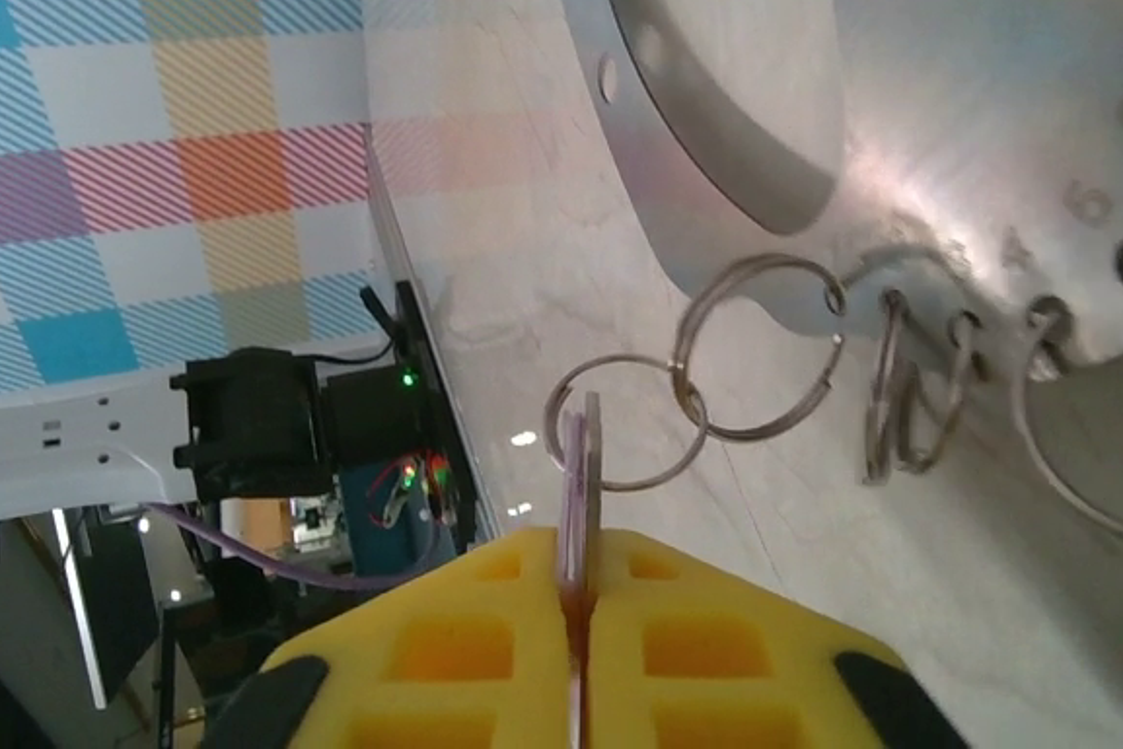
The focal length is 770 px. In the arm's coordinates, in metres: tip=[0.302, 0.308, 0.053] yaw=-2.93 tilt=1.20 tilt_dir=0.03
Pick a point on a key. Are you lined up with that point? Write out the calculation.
Key: pixel (575, 487)
Spot straight below the gripper: (860, 496)
Offset right in the picture ≈ 0.006 m, after correcting for the viewing angle (in raw pixels, the point is left of the landing spot)
Offset up in the picture ≈ 0.016 m
Picture right, in the arm's axes = (cos(yaw), sin(yaw)) = (cos(-2.93), sin(-2.93)) = (-0.978, -0.210)
Picture up, in the arm's axes = (-sin(yaw), cos(yaw)) = (0.210, -0.978)
Move = offset right × picture right + offset up × picture up = 0.006 × (-0.978, -0.210) + 0.016 × (0.210, -0.978) = (-0.003, -0.017) m
Goal = tip + move = (0.302, 0.308) + (-0.003, -0.017) = (0.299, 0.291) m
Length of the move = √((-0.003)² + (-0.017)²) = 0.017 m
Lined up (within 0.02 m)? 0.017 < 0.02, so yes
